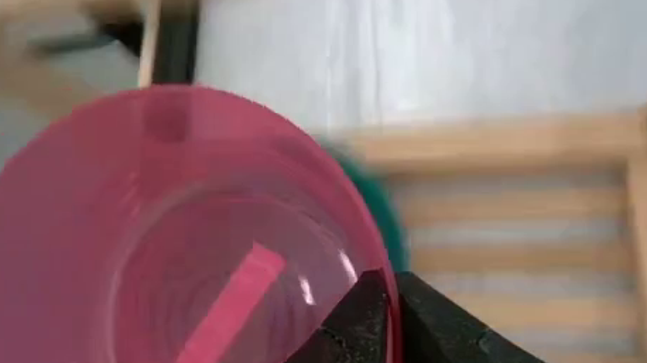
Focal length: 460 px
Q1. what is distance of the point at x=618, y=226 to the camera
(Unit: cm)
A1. ~21.2 cm

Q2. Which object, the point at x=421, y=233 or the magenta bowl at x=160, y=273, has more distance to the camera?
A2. the point at x=421, y=233

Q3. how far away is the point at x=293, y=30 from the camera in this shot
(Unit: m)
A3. ~0.311 m

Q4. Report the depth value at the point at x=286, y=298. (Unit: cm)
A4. ~13.0 cm

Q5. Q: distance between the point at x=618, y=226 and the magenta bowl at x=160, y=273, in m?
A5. ~0.205 m

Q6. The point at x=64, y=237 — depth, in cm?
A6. ~13.7 cm

